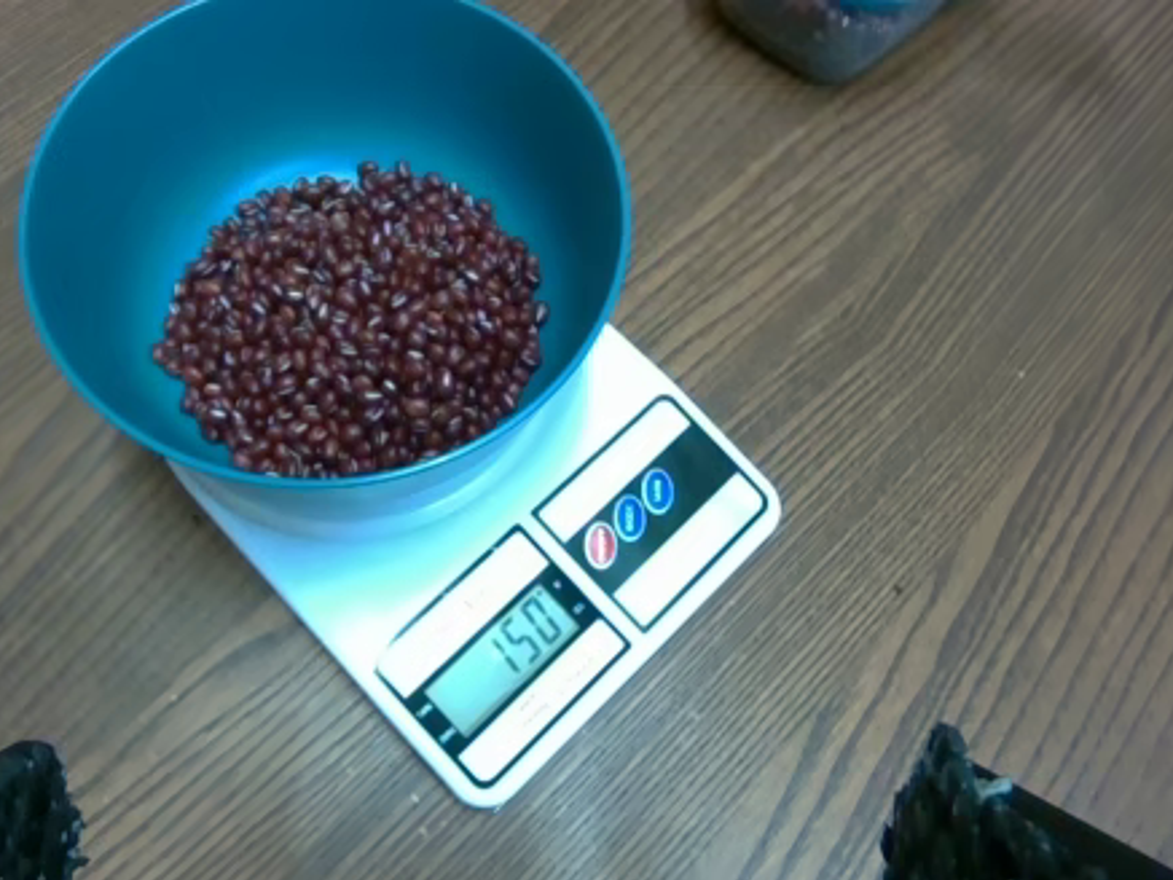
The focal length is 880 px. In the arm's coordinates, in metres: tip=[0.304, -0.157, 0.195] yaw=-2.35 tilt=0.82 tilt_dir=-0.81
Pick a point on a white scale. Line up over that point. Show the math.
White scale: pixel (492, 607)
Spot straight below the gripper: (473, 810)
Offset right in the picture ≈ 0.006 m
Offset up in the picture ≈ 0.064 m
Picture right, in the arm's axes = (cos(yaw), sin(yaw)) = (cos(-2.35), sin(-2.35)) = (-0.703, -0.711)
Picture up, in the arm's axes = (-sin(yaw), cos(yaw)) = (0.711, -0.703)
Move = offset right × picture right + offset up × picture up = 0.006 × (-0.703, -0.711) + 0.064 × (0.711, -0.703) = (0.041, -0.049) m
Goal = tip + move = (0.304, -0.157) + (0.041, -0.049) = (0.345, -0.206) m
Length of the move = √(0.041² + (-0.049)²) = 0.064 m
Lined up to begin with (within 0.02 m)? 0.064 ≥ 0.02, so no
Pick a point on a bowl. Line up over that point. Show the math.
Bowl: pixel (261, 92)
Spot straight below the gripper: (473, 810)
Offset right in the picture ≈ -0.075 m
Offset up in the picture ≈ 0.223 m
Picture right, in the arm's axes = (cos(yaw), sin(yaw)) = (cos(-2.35), sin(-2.35)) = (-0.703, -0.711)
Picture up, in the arm's axes = (-sin(yaw), cos(yaw)) = (0.711, -0.703)
Move = offset right × picture right + offset up × picture up = -0.075 × (-0.703, -0.711) + 0.223 × (0.711, -0.703) = (0.211, -0.103) m
Goal = tip + move = (0.304, -0.157) + (0.211, -0.103) = (0.515, -0.260) m
Length of the move = √(0.211² + (-0.103)²) = 0.235 m
Lined up to begin with (within 0.02 m)? 0.235 ≥ 0.02, so no
